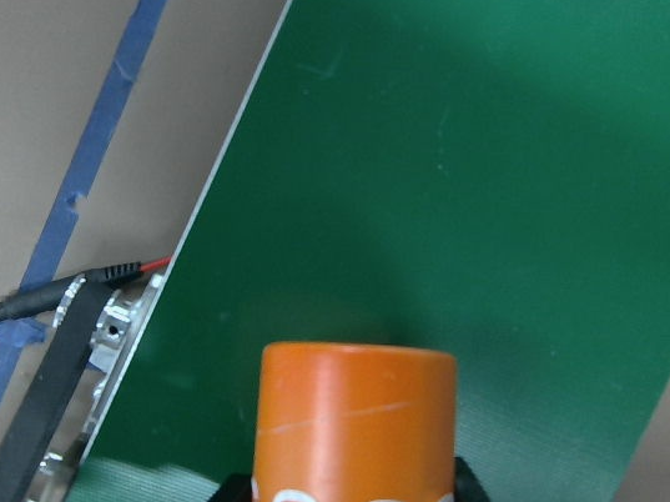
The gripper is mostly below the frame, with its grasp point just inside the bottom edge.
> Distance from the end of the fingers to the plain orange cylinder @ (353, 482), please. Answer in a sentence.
The straight-line distance between the gripper tips and the plain orange cylinder @ (353, 482) is 42 mm.
